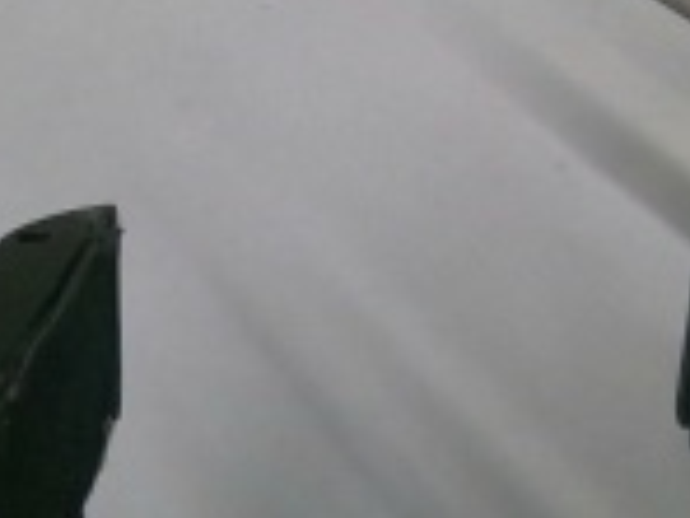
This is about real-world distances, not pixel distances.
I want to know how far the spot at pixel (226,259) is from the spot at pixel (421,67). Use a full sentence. The estimated distance from the spot at pixel (421,67) to the spot at pixel (226,259) is 5.7 centimetres.
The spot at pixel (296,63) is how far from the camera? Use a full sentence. In camera coordinates, the spot at pixel (296,63) has a depth of 19.8 centimetres.
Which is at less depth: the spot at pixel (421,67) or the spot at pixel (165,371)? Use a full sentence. Of the spot at pixel (165,371) and the spot at pixel (421,67), the one nearer the lens is the spot at pixel (165,371).
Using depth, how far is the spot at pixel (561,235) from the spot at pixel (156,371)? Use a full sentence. Between the spot at pixel (561,235) and the spot at pixel (156,371), the distance is 7.0 centimetres.
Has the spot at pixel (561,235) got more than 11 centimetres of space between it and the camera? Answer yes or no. Yes
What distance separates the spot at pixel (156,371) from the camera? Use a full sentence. The estimated depth of the spot at pixel (156,371) from the camera is 15.8 centimetres.
